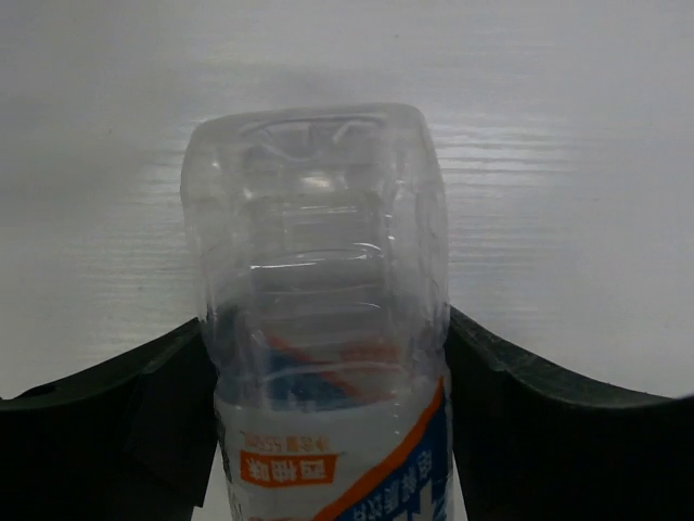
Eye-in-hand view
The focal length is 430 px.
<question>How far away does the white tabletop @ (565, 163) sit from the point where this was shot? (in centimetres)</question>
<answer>15.9 cm</answer>
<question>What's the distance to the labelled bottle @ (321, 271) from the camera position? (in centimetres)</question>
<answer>14.0 cm</answer>
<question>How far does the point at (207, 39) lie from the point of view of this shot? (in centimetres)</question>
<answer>14.1 cm</answer>
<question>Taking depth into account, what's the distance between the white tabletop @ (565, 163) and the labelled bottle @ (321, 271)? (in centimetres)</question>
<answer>10.1 cm</answer>
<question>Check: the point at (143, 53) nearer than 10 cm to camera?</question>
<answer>no</answer>
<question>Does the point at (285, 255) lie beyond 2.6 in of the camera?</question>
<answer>yes</answer>
